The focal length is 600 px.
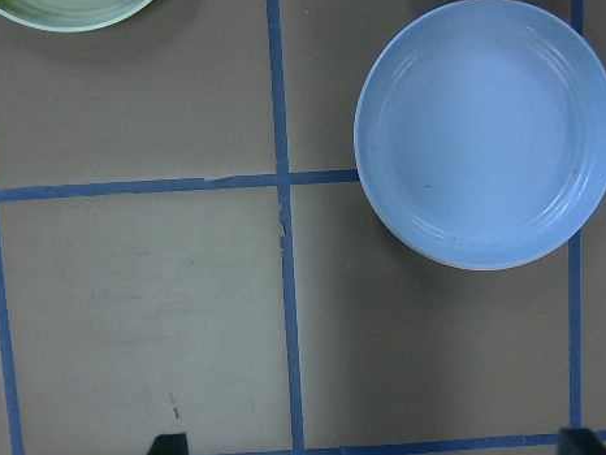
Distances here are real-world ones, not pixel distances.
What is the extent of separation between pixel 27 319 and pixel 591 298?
47.4 cm

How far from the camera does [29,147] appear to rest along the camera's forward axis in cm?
49.4

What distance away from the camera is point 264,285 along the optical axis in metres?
0.507

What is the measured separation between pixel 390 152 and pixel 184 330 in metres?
0.227

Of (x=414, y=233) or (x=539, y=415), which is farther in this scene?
(x=539, y=415)

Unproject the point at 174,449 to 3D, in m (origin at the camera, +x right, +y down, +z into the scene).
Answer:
(-0.030, 0.051, 0.140)

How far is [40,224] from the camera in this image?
0.501 metres

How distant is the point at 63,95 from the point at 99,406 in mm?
261

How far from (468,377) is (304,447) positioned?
0.506ft

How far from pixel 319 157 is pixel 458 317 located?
0.588ft

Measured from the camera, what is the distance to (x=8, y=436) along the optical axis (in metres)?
0.526

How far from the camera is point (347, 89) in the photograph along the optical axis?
1.595 ft

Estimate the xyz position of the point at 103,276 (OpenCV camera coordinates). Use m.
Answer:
(-0.166, 0.041, 0.506)

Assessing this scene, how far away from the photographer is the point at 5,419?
524 millimetres

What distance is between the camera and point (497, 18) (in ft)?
1.499

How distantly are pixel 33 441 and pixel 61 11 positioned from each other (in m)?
0.359

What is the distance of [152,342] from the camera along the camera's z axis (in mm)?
514

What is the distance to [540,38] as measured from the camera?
459 millimetres

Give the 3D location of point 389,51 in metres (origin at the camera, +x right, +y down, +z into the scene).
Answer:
(0.065, -0.133, 0.454)

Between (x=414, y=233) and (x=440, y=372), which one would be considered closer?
(x=414, y=233)
